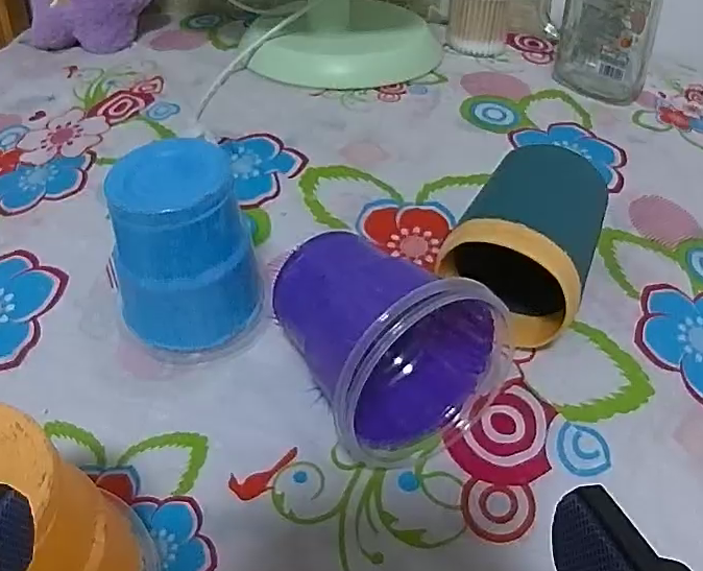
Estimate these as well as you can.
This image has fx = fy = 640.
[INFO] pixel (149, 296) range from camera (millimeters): 257
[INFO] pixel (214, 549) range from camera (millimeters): 216
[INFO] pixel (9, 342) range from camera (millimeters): 285
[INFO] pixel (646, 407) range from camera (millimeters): 268
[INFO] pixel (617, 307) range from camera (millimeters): 314
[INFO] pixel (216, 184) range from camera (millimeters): 244
